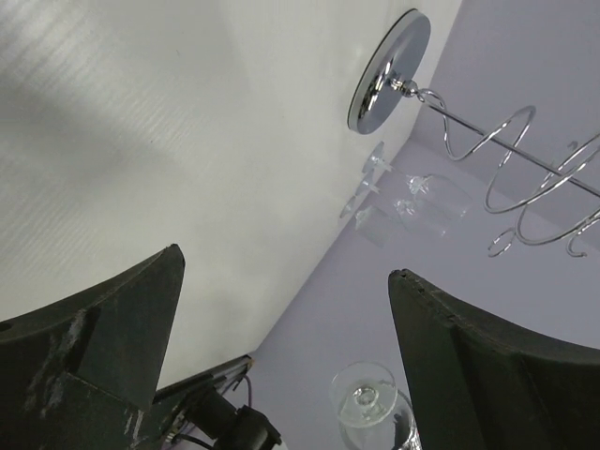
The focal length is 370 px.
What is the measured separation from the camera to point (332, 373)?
922 mm

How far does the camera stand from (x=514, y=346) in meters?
0.068

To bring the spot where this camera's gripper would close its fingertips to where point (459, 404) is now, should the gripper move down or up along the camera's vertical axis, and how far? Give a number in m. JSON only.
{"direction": "down", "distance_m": 0.023}

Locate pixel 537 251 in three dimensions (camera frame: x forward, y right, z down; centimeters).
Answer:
(93.0, 60.2, 5.7)

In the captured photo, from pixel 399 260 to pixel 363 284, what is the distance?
0.115 metres

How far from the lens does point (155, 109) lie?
0.167m

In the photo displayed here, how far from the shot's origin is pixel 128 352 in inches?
3.66

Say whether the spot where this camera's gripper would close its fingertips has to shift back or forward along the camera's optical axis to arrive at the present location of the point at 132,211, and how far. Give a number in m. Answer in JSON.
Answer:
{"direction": "forward", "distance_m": 0.047}

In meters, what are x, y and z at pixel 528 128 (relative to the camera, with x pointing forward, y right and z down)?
(0.717, 0.445, -0.198)

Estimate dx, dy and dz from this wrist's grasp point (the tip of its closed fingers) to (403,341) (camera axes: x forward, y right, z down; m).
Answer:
(-0.019, 0.042, 0.021)

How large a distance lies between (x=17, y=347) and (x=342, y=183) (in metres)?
0.573

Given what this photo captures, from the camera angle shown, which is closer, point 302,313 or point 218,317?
point 218,317

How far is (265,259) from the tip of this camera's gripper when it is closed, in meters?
0.341

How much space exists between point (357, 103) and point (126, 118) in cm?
29.4

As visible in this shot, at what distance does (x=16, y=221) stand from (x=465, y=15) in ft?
2.285

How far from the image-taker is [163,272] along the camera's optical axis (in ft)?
0.425

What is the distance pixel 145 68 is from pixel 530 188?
3.062 feet

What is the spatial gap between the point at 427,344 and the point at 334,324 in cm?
86.4

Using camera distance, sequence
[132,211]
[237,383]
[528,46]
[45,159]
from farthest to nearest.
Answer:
[237,383] > [528,46] > [132,211] > [45,159]

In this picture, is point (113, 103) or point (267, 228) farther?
point (267, 228)

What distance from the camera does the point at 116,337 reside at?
0.287 ft

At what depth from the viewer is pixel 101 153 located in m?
0.155

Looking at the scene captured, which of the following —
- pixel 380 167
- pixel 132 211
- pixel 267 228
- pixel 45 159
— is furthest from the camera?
pixel 380 167

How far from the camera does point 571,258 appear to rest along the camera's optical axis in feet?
3.011

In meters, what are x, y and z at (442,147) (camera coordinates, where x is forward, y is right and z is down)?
(0.957, 0.368, -0.214)

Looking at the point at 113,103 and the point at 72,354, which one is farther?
the point at 113,103

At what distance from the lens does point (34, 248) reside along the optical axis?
0.154 meters
